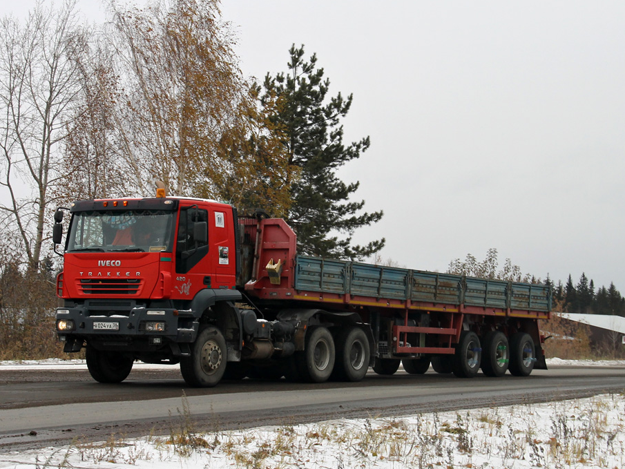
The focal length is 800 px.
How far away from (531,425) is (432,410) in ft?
4.65

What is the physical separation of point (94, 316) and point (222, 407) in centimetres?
308

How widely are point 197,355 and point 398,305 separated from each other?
6.08 metres

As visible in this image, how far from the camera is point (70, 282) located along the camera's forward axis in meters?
13.3

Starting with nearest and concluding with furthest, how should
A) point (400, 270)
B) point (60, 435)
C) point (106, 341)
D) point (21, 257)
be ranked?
point (60, 435) → point (106, 341) → point (400, 270) → point (21, 257)

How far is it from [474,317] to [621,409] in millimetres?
7335

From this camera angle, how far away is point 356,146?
38.5 m

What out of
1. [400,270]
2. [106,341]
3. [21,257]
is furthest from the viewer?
[21,257]

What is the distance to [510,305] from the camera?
70.6ft

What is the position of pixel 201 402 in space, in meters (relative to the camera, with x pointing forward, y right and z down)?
(11.60, -1.61, 2.44)

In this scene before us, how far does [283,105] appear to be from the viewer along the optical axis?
31.7 metres

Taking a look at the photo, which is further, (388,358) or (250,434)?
(388,358)

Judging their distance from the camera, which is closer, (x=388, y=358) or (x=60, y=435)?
(x=60, y=435)

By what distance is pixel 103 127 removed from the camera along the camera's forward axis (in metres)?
31.1

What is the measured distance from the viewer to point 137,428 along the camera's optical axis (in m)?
8.69

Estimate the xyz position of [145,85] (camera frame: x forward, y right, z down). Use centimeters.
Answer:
(3109, -649, -577)

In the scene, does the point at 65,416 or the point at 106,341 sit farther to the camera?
the point at 106,341

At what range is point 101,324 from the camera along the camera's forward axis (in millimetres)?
12757

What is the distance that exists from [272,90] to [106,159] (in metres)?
7.04

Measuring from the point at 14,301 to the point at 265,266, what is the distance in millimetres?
11565

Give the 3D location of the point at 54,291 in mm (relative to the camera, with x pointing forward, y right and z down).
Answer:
(24153, -7834, 1717)

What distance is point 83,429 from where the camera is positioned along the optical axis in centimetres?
844

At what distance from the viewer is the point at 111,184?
1185 inches
